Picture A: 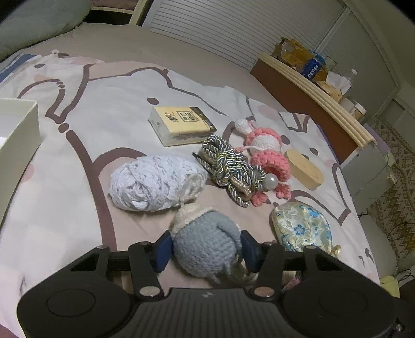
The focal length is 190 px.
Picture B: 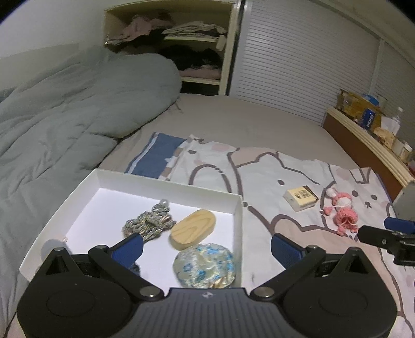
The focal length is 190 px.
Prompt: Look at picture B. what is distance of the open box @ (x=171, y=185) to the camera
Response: around 0.362 m

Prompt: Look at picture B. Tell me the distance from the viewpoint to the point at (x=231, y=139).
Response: around 0.645 m

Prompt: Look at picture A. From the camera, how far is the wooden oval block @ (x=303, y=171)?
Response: around 0.301 m

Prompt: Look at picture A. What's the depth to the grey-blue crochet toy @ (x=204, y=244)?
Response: around 0.121 m

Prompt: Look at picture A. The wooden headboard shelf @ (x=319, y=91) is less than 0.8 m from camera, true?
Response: yes

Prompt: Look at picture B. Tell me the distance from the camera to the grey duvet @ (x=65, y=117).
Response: around 0.371 m

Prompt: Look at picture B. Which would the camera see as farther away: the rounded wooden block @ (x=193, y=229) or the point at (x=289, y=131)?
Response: the point at (x=289, y=131)

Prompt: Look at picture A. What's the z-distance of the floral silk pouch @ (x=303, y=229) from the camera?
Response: around 0.190 m

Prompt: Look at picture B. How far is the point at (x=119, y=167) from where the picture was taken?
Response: around 0.463 m

